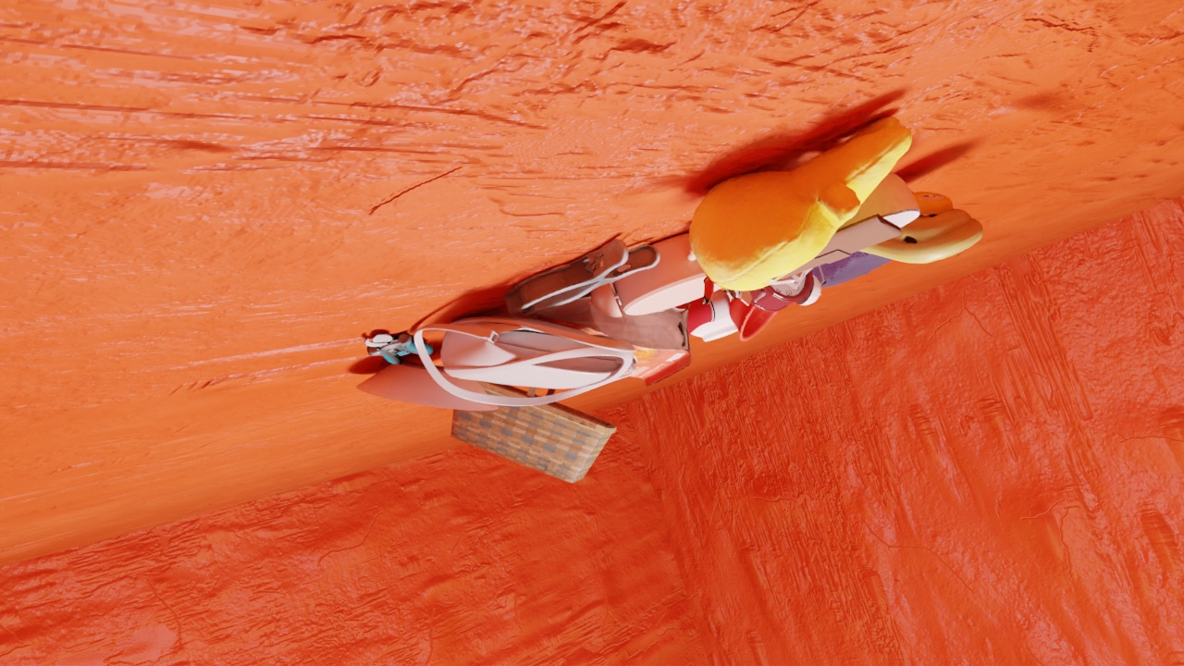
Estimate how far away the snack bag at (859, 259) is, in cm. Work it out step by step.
Edge pixels: (822, 285), (920, 214)
Actual span ≈ 16.6 cm
Span in the image = sqrt((920 - 822)^2 + (285 - 214)^2) = 121 px
Focal length ≈ 850 px
Distance = focal length * actual span / span in the image = 850 * 16.6 / 121 = 116.6 cm
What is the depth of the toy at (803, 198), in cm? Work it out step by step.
Edge pixels: (688, 233), (910, 145)
Actual span ≈ 19.3 cm
Span in the image = sqrt((910 - 688)^2 + (233 - 145)^2) = 239 px
Distance = focal length * actual span / span in the image = 850 * 19.3 / 239 = 68.6 cm
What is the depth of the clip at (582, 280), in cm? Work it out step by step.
Edge pixels: (506, 308), (651, 245)
Actual span ≈ 15.4 cm
Span in the image = sqrt((651 - 506)^2 + (308 - 245)^2) = 158 px
Distance = focal length * actual span / span in the image = 850 * 15.4 / 158 = 82.8 cm
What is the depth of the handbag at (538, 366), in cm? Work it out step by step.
Edge pixels: (420, 358), (635, 358)
Actual span ≈ 22.4 cm
Span in the image = 635 - 420 = 215 px
Distance = focal length * actual span / span in the image = 850 * 22.4 / 215 = 88.6 cm
